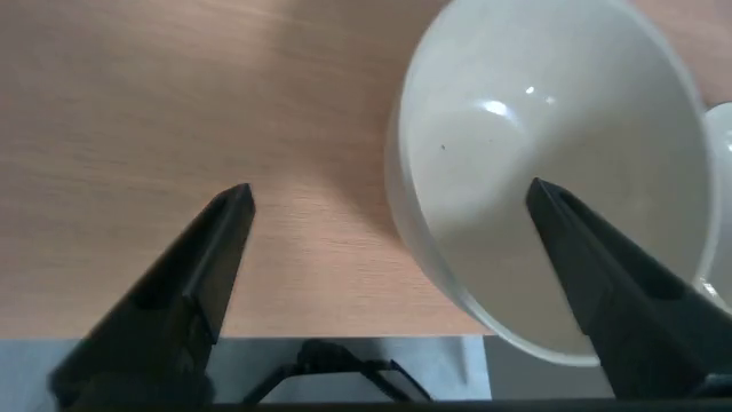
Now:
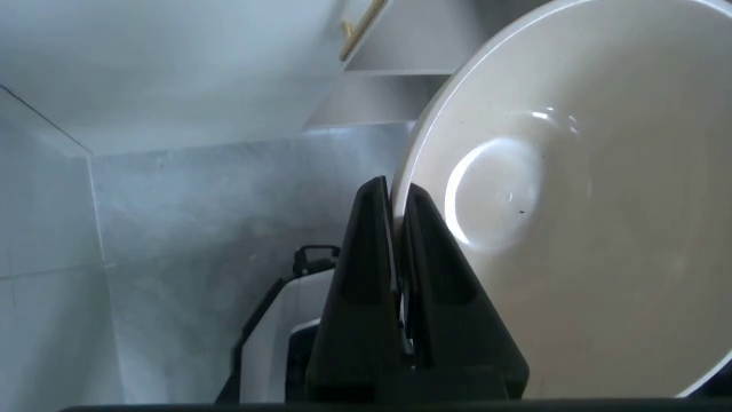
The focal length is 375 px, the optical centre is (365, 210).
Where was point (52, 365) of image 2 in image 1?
out of view
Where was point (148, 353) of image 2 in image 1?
out of view
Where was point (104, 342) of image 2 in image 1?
out of view
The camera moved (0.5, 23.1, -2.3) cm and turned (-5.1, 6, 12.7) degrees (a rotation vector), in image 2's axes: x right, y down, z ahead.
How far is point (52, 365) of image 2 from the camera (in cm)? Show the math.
Same point in image 1: out of view, so can't triangulate
Estimated depth ~ 50.4 cm
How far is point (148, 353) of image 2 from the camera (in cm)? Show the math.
Same point in image 1: out of view, so can't triangulate
Estimated depth ~ 80.6 cm
